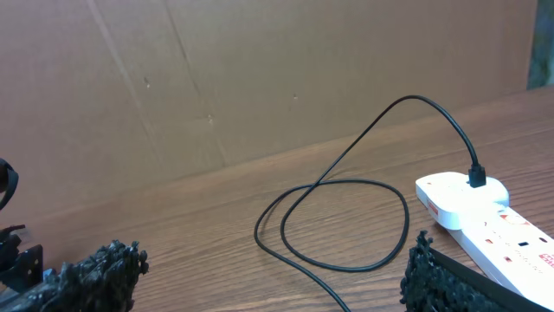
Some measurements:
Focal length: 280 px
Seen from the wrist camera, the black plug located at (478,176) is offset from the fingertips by 22.8 centimeters right.
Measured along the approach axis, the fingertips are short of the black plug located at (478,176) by 20.5 centimeters.
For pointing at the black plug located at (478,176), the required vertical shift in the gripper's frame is down.
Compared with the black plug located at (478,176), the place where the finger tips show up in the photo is lower.
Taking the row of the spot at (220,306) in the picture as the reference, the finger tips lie above it.
